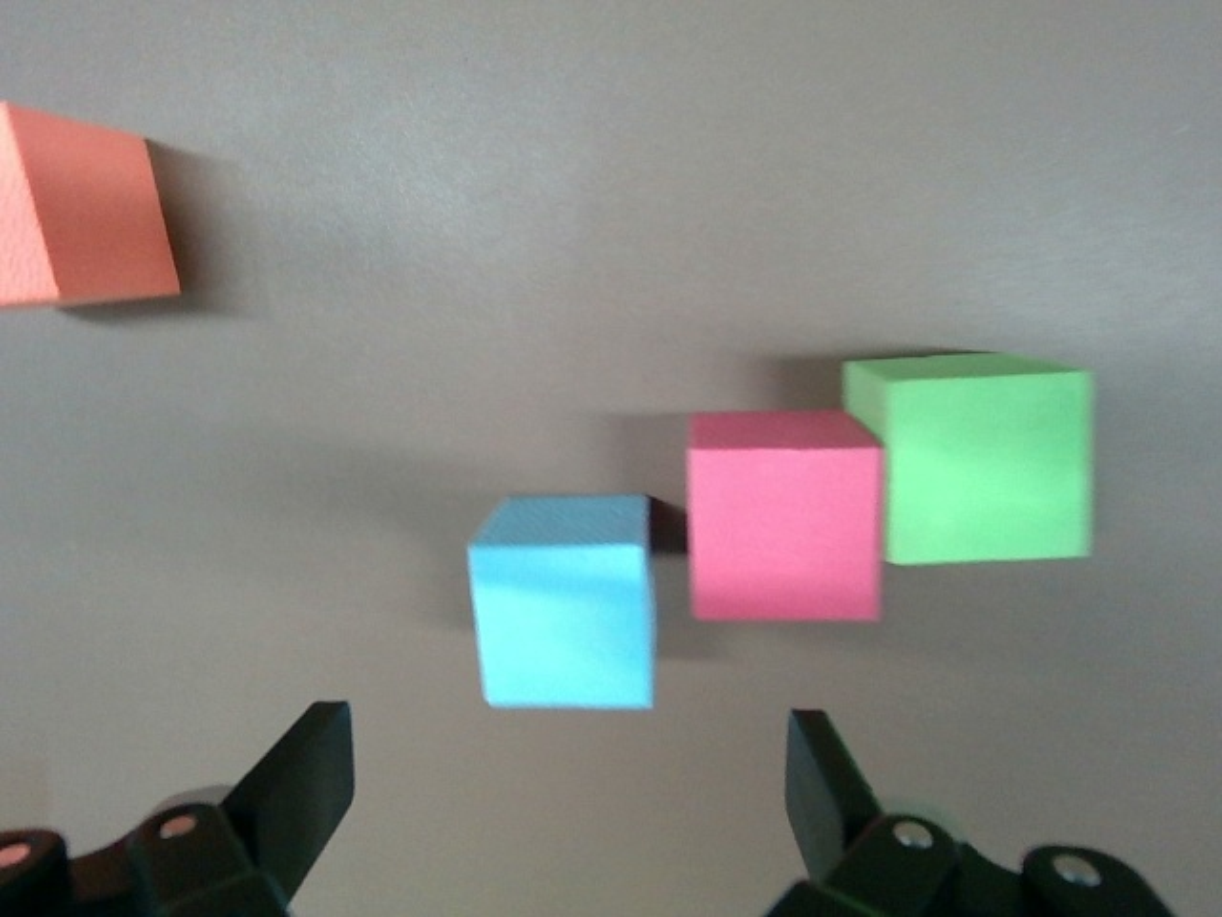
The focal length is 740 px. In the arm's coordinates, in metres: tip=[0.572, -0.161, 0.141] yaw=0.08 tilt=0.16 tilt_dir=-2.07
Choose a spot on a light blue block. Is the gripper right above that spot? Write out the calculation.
Light blue block: pixel (562, 583)
Spot straight below the gripper: (609, 592)
Error right in the image ~ -0.017 m
Error up in the image ~ 0.003 m
Image right, in the arm's axes = (cos(yaw), sin(yaw)) = (cos(0.08), sin(0.08)) = (0.997, 0.080)
Image up, in the arm's axes = (-sin(yaw), cos(yaw)) = (-0.080, 0.997)
Move = error right * image right + error up * image up = -0.017 * (0.997, 0.080) + 0.003 * (-0.080, 0.997) = (-0.017, 0.002) m
Goal = tip + move = (0.572, -0.161) + (-0.017, 0.002) = (0.555, -0.159) m
Length of the move = sqrt((-0.017)**2 + 0.002**2) = 0.017 m
Lined up (within 0.02 m)? 0.017 < 0.02, so yes
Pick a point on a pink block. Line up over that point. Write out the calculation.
Pink block: pixel (783, 482)
Spot straight below the gripper: (609, 592)
Error right in the image ~ 0.056 m
Error up in the image ~ 0.039 m
Image right, in the arm's axes = (cos(yaw), sin(yaw)) = (cos(0.08), sin(0.08)) = (0.997, 0.080)
Image up, in the arm's axes = (-sin(yaw), cos(yaw)) = (-0.080, 0.997)
Move = error right * image right + error up * image up = 0.056 * (0.997, 0.080) + 0.039 * (-0.080, 0.997) = (0.053, 0.043) m
Goal = tip + move = (0.572, -0.161) + (0.053, 0.043) = (0.625, -0.118) m
Length of the move = sqrt(0.053**2 + 0.043**2) = 0.068 m
Lined up to begin with (within 0.02 m)? 0.068 >= 0.02, so no
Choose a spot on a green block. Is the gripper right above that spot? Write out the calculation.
Green block: pixel (982, 430)
Spot straight below the gripper: (609, 592)
Error right in the image ~ 0.117 m
Error up in the image ~ 0.055 m
Image right, in the arm's axes = (cos(yaw), sin(yaw)) = (cos(0.08), sin(0.08)) = (0.997, 0.080)
Image up, in the arm's axes = (-sin(yaw), cos(yaw)) = (-0.080, 0.997)
Move = error right * image right + error up * image up = 0.117 * (0.997, 0.080) + 0.055 * (-0.080, 0.997) = (0.112, 0.064) m
Goal = tip + move = (0.572, -0.161) + (0.112, 0.064) = (0.684, -0.097) m
Length of the move = sqrt(0.112**2 + 0.064**2) = 0.129 m
Lined up (within 0.02 m)? 0.129 >= 0.02, so no
